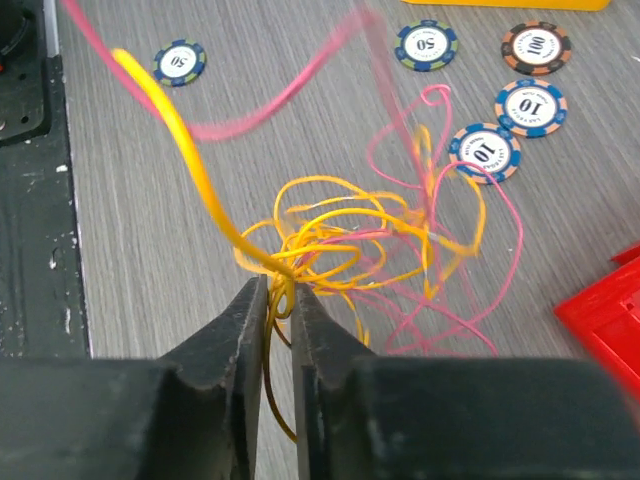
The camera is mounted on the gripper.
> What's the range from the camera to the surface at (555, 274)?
24.1 cm.
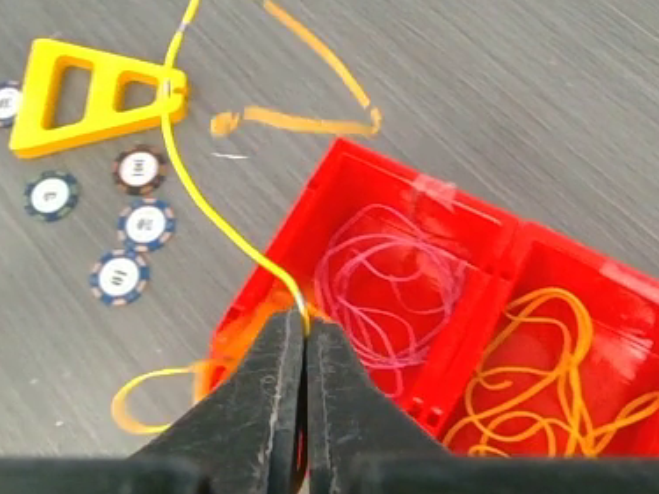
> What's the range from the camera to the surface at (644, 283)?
40.4 cm.
